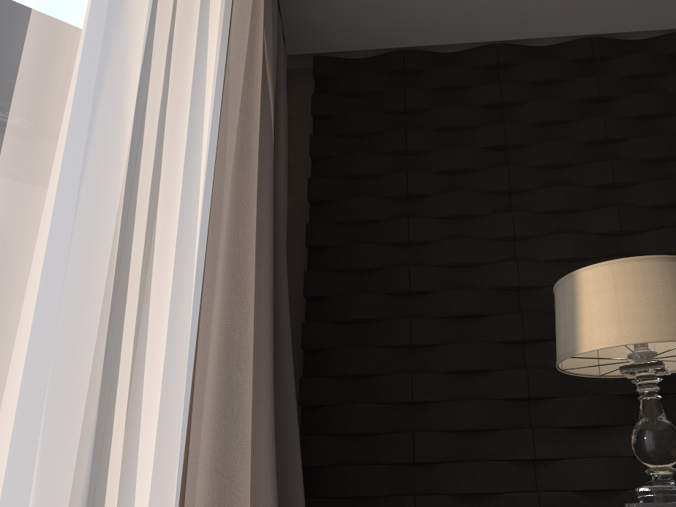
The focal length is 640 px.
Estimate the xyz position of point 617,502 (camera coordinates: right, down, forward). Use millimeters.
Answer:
(897, 804, 1997)

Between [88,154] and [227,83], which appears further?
[227,83]

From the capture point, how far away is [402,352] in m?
2.32

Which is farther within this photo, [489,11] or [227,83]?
[489,11]

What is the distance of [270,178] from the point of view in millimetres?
1855

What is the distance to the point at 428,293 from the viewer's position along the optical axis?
7.78 feet

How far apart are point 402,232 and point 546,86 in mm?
894

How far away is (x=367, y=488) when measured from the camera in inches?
84.1

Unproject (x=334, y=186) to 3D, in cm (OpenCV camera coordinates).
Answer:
(-1, -27, 259)

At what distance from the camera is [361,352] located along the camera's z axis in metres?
2.30

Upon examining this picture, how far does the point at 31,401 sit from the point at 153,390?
38 cm

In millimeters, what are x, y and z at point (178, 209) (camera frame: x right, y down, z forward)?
(-288, -80, 1213)

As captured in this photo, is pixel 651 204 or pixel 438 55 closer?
pixel 651 204

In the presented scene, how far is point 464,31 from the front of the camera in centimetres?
264

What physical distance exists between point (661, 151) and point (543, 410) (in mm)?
1103

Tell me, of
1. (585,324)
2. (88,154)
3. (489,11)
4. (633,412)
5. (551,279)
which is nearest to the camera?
(88,154)

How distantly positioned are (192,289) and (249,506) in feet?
1.67

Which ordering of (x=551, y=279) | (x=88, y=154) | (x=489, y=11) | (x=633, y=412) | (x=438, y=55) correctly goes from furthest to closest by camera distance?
(x=438, y=55)
(x=489, y=11)
(x=551, y=279)
(x=633, y=412)
(x=88, y=154)

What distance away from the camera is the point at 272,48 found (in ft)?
6.79

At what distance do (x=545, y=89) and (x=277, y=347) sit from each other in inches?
60.3

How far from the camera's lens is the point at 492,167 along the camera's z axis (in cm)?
248

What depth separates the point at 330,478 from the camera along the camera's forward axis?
85.9 inches

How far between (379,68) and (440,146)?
47cm
